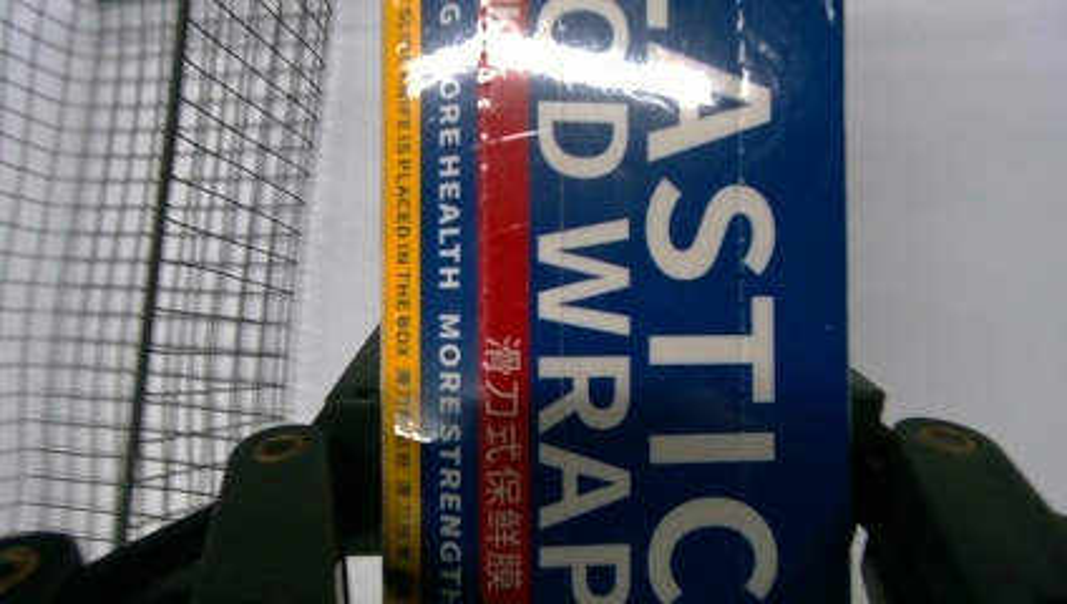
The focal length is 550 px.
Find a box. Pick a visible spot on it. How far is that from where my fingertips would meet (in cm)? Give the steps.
Where the fingertips would meet: pixel (575, 333), depth ≈ 11.2 cm
Box: pixel (617, 335), depth ≈ 5.2 cm
Ahead = object depth − fingertip depth = 5.2 − 11.2 = -6.0 cm
Right of the fingertips ≈ -0.1 cm
Down from the fingertips ≈ -0.3 cm
Straight-line distance = √(ahead² + right² + down²) = √((-6.0)² + (-0.1)² + (-0.3)²) = 6.0 cm
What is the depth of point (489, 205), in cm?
5.2
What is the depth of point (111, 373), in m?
0.260
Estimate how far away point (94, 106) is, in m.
0.277
